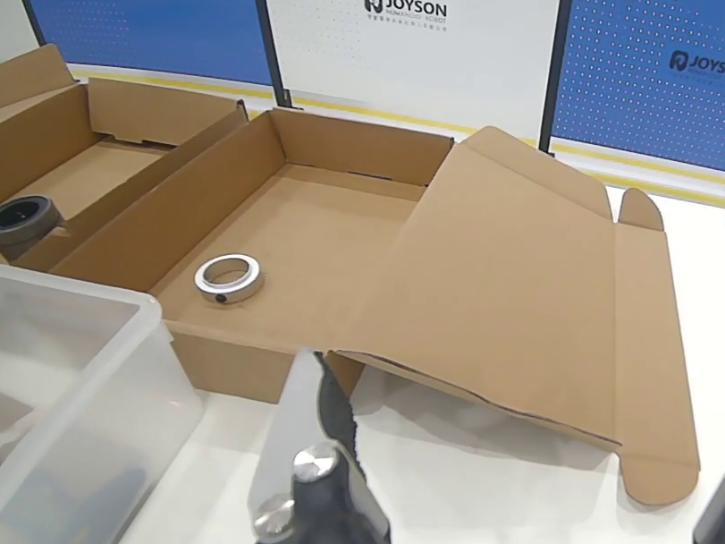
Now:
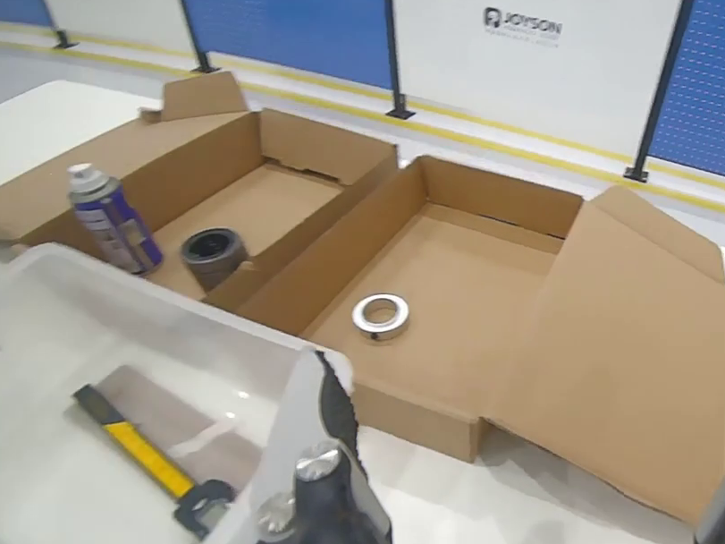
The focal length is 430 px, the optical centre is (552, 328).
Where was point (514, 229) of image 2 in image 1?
[387, 183]
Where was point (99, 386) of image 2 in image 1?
out of view
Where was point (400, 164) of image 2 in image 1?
[246, 119]
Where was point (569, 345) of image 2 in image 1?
[437, 275]
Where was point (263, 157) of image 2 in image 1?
[95, 134]
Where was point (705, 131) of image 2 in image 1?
[603, 108]
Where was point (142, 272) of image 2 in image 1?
out of view
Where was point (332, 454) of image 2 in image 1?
on the gripper
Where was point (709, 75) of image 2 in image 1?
[600, 52]
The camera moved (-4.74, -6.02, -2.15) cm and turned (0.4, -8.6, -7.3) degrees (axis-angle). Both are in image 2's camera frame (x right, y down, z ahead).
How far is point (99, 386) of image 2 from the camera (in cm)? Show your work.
Same point in image 1: out of view, so can't triangulate
Depth by eye ≈ 33.2 cm
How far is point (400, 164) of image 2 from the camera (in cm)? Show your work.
Same point in image 1: (246, 119)
Lens distortion: too large to triangulate
Depth by eye ≈ 53.7 cm
